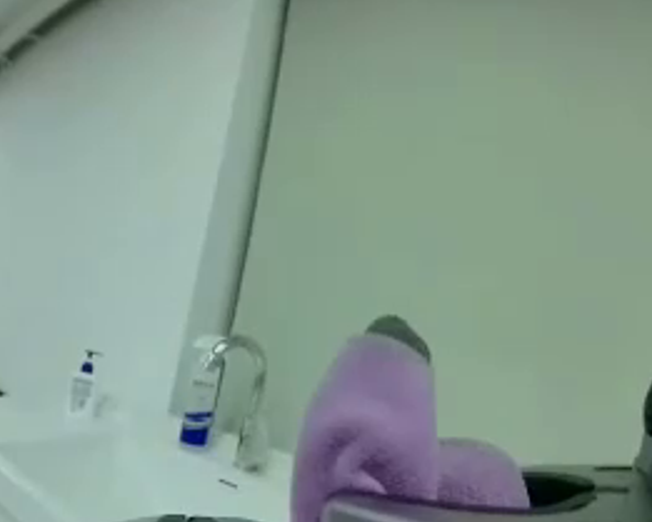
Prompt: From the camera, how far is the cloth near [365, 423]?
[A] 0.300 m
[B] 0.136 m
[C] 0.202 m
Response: B

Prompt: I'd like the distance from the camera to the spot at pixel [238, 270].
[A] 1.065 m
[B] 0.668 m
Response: A

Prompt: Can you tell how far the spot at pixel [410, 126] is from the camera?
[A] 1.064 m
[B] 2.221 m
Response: A

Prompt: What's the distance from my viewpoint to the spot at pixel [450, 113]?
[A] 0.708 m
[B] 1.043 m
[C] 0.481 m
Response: B

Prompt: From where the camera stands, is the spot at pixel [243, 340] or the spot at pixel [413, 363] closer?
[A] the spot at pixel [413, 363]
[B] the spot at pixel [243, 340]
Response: A

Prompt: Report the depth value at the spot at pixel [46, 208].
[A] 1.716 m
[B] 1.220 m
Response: B

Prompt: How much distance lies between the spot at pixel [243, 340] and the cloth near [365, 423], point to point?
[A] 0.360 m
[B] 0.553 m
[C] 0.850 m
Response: B

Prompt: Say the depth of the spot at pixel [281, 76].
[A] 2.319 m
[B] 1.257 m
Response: B

